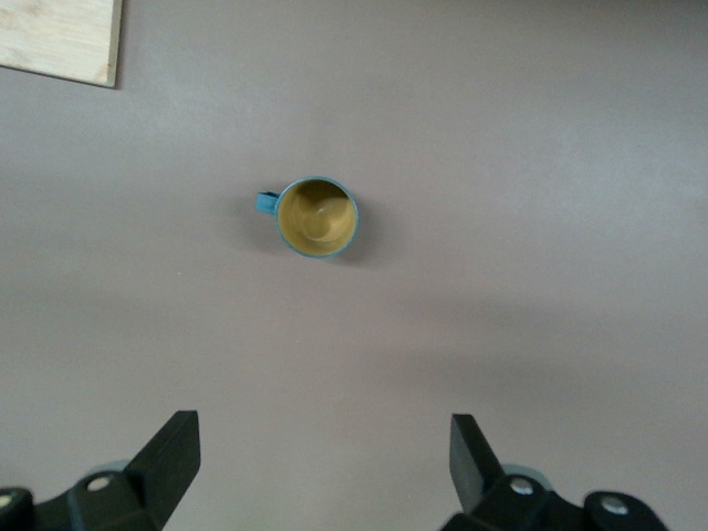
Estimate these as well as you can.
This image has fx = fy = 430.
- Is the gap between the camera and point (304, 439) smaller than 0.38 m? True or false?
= false
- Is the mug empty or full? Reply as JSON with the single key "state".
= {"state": "empty"}
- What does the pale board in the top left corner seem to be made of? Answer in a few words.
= Light-coloured wood
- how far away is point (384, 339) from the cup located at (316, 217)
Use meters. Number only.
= 0.176
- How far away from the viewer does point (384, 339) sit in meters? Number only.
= 0.548
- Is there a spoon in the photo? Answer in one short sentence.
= No, there is no spoon in view.
